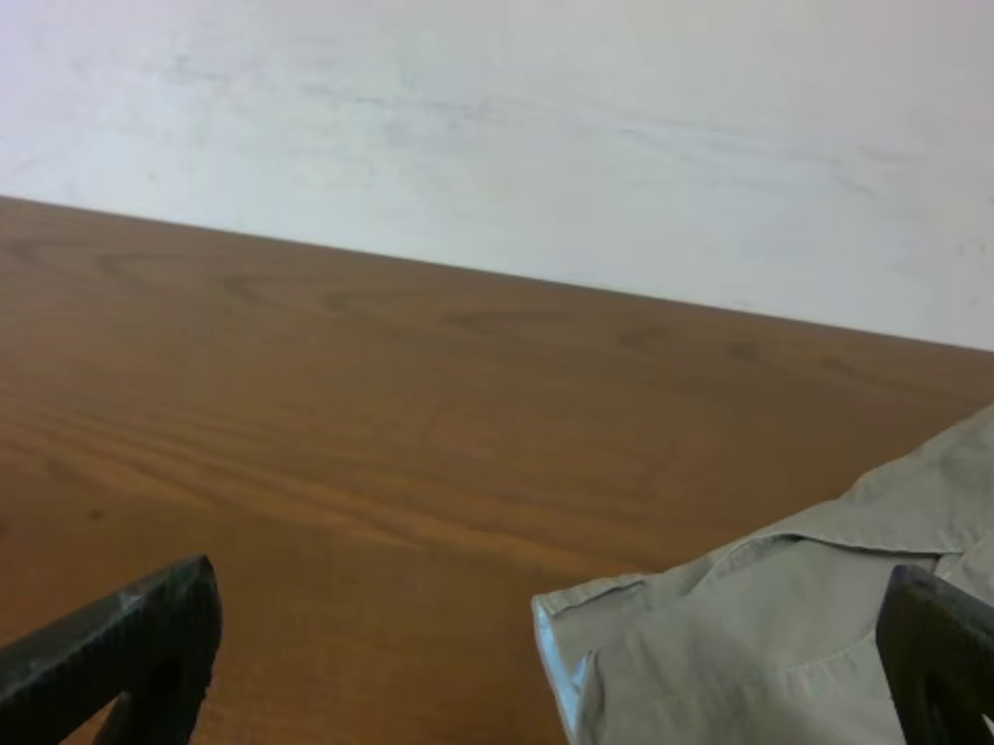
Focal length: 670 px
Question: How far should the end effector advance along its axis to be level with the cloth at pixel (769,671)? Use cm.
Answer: Approx. 13.5cm

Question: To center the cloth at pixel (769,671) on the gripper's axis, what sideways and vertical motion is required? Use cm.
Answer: 9.3cm to the right and 16.5cm down

